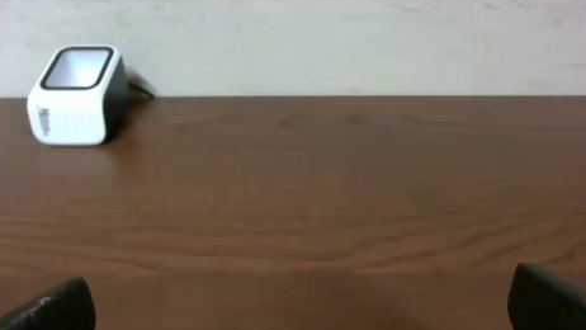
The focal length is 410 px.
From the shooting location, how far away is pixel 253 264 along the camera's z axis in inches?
12.78

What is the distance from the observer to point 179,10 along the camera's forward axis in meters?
0.54

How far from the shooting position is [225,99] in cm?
59.8

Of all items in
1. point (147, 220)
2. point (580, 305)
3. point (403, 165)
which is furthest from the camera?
point (403, 165)

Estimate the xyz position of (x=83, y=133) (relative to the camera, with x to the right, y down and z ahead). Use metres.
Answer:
(-0.243, -0.036, 0.472)

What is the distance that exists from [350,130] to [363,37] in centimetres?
14.2

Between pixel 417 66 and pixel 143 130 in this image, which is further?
pixel 417 66

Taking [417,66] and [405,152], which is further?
[417,66]

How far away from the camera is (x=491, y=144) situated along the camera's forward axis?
0.49m

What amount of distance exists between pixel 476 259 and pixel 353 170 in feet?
0.51

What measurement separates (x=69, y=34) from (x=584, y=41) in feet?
2.37

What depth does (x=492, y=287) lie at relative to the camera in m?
0.31

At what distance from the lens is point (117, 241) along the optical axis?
13.63 inches

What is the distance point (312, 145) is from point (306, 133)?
0.099 feet

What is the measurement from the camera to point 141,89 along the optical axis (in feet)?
1.97

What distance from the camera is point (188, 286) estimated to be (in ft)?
1.00

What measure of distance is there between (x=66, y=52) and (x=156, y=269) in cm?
34.0

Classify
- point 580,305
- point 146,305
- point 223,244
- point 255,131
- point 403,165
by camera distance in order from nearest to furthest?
point 580,305 → point 146,305 → point 223,244 → point 403,165 → point 255,131

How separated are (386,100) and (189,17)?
11.75 inches

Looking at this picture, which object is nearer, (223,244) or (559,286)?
(559,286)

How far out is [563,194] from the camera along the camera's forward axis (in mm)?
408

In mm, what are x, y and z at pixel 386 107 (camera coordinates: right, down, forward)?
(131, -82, 581)

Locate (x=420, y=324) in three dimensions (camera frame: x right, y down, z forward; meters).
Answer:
(0.086, 0.107, 0.279)
